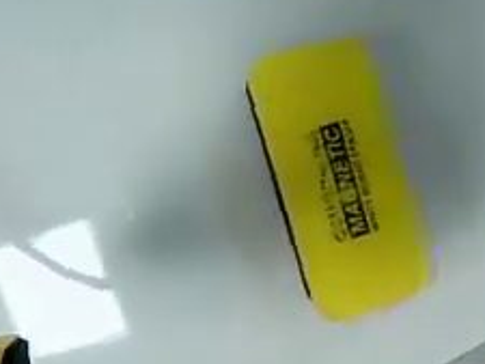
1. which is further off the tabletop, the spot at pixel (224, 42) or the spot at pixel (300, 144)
spot at pixel (300, 144)
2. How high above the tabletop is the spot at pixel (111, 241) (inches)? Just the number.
0.0
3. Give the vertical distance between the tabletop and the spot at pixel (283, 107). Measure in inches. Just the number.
1.0
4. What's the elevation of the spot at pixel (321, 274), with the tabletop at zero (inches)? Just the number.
1.0
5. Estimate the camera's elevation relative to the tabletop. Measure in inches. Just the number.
7.6
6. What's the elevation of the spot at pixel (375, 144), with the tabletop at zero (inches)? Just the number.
1.1
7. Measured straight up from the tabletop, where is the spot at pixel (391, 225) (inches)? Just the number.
1.1
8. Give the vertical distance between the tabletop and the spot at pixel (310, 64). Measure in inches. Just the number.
1.0
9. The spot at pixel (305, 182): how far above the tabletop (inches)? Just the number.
1.1
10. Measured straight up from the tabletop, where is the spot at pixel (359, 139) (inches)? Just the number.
1.1
